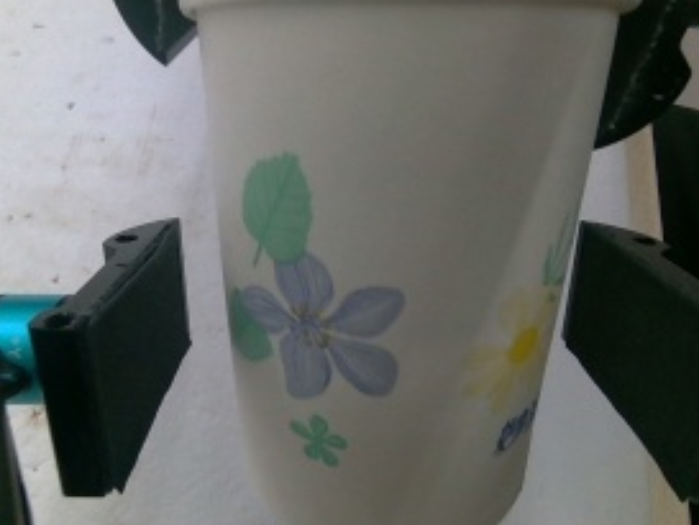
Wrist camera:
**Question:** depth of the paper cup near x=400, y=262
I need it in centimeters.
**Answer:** 6.0 centimeters

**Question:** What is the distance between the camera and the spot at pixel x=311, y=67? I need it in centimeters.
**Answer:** 5.4 centimeters

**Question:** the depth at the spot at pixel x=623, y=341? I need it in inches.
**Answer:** 3.2 inches

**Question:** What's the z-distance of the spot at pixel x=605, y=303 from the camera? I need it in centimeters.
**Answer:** 8.6 centimeters

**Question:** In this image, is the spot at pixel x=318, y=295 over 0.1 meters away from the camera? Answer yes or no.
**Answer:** no

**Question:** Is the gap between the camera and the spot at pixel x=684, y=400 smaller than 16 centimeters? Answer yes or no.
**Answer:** yes

